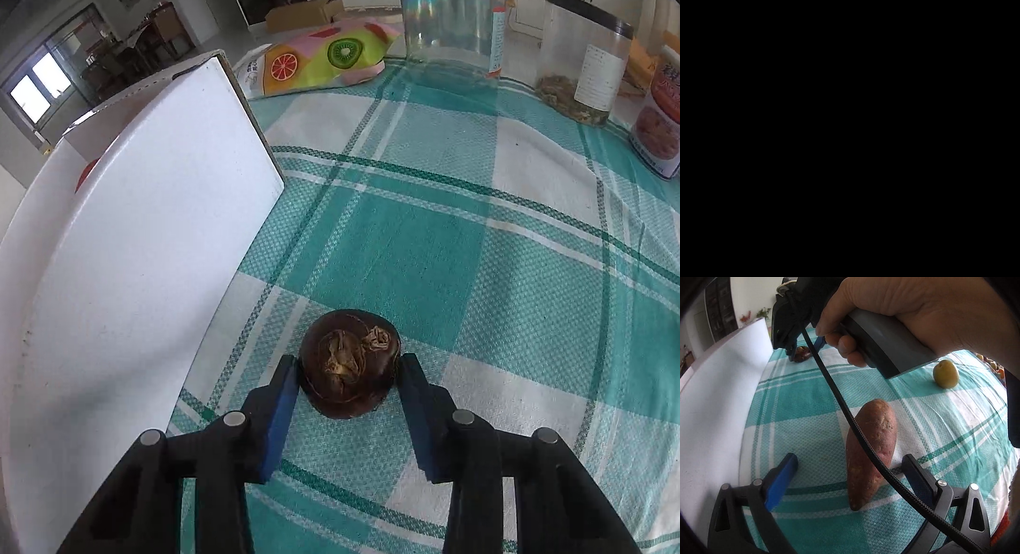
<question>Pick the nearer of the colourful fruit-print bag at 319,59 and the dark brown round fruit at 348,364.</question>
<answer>dark brown round fruit</answer>
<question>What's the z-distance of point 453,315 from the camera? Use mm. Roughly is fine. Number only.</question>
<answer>123</answer>
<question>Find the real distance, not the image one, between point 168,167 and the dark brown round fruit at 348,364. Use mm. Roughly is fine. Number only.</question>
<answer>106</answer>
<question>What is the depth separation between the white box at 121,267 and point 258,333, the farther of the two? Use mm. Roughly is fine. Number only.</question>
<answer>50</answer>
